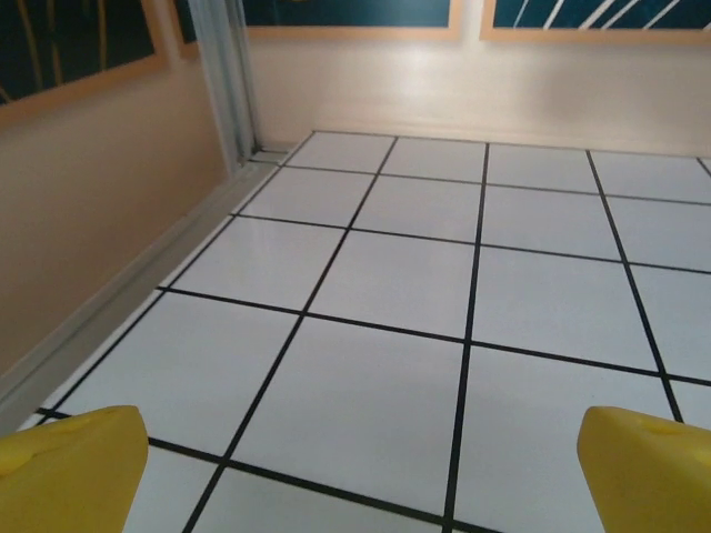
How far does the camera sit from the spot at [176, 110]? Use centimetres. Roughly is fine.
About 43 centimetres from the camera.
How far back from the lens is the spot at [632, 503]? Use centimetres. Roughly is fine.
The depth is 8 centimetres.
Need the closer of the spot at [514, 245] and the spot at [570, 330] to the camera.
The nearer one is the spot at [570, 330].
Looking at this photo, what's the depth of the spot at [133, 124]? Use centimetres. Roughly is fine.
The spot at [133, 124] sits about 38 centimetres away.
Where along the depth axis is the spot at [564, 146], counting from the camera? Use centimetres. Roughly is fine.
46 centimetres, roughly.
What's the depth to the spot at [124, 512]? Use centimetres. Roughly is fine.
Roughly 9 centimetres.
